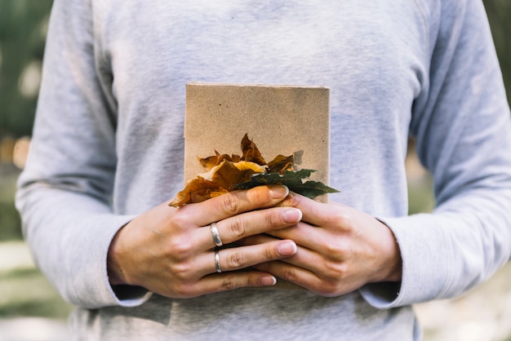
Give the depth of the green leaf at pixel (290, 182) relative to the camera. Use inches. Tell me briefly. Close to 29.2 in.
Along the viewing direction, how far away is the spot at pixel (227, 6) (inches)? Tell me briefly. That's 33.8 in.
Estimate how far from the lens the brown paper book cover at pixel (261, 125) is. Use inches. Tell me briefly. 30.3 in, roughly.
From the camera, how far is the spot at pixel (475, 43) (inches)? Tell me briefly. It's 35.9 in away.
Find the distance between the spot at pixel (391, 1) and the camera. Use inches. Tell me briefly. It's roughly 34.3 in from the lens.
